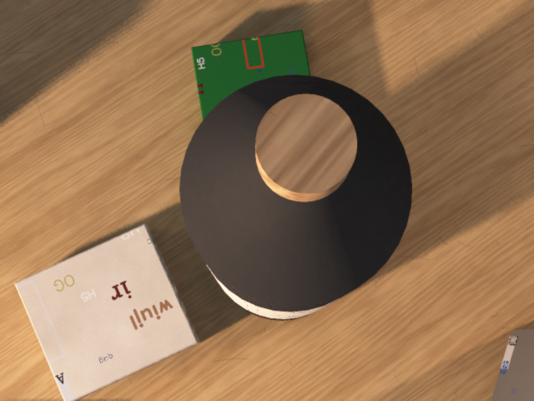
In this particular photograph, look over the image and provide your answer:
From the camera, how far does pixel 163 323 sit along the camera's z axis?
0.548m

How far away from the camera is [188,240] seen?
1.914 ft

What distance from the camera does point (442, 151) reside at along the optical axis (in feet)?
1.947

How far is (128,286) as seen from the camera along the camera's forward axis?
55.1 cm

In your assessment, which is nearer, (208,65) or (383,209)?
(383,209)

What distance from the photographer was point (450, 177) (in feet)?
1.938

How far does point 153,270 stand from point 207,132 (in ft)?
0.733

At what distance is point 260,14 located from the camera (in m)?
0.606

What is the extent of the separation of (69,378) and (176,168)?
0.472 ft

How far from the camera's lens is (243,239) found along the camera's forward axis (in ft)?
1.061

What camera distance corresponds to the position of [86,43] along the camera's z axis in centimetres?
60.2

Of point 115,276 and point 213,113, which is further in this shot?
point 115,276

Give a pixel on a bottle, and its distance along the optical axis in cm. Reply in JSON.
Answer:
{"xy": [294, 194], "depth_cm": 27.7}

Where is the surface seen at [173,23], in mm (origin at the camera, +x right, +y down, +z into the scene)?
(-61, -114, 605)

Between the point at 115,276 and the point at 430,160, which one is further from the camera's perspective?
the point at 430,160

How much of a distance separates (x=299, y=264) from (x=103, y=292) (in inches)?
9.95

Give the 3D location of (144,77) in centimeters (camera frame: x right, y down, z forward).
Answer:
(-7.8, -7.9, 59.9)

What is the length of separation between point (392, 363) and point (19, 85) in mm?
293
